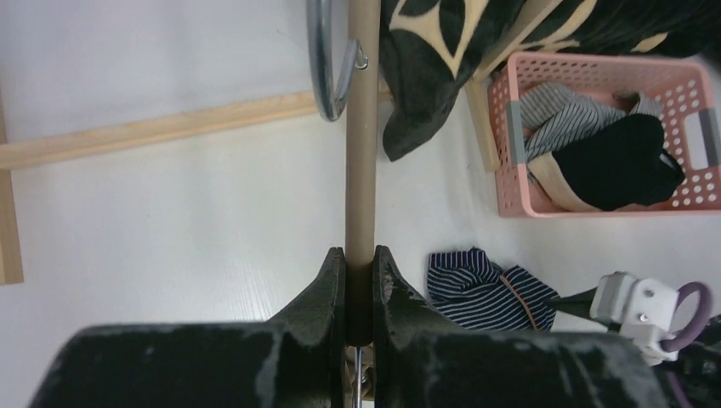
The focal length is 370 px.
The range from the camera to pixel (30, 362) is 394 millimetres.
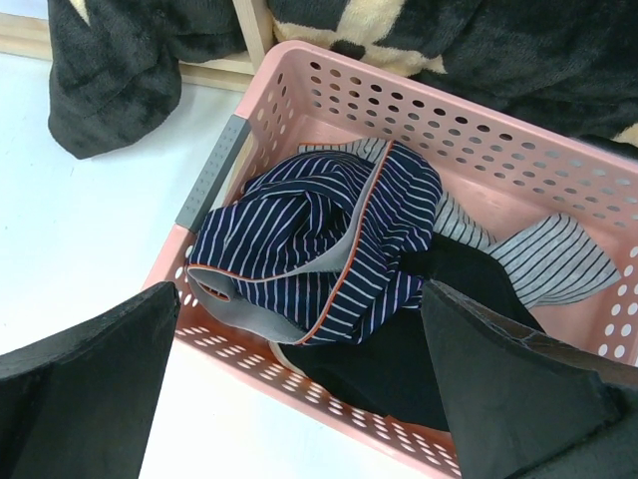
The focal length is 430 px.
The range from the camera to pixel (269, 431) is 309 millimetres.
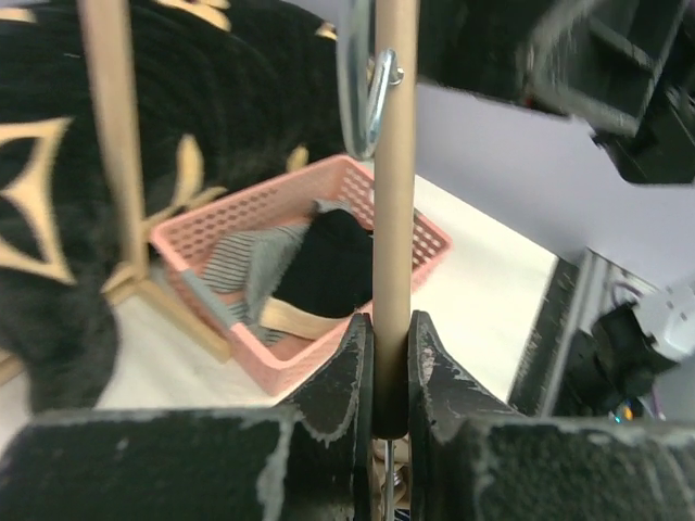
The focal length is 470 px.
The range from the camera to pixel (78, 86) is 421 millimetres.
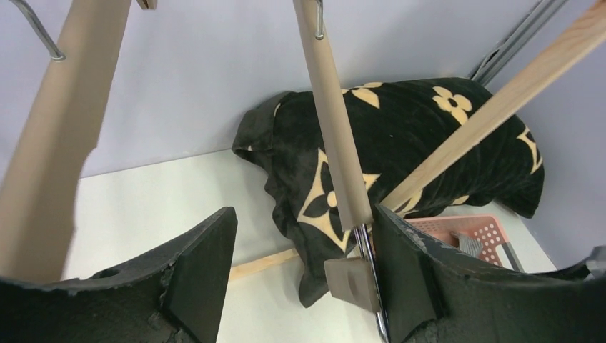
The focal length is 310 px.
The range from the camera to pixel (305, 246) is 514 millimetres.
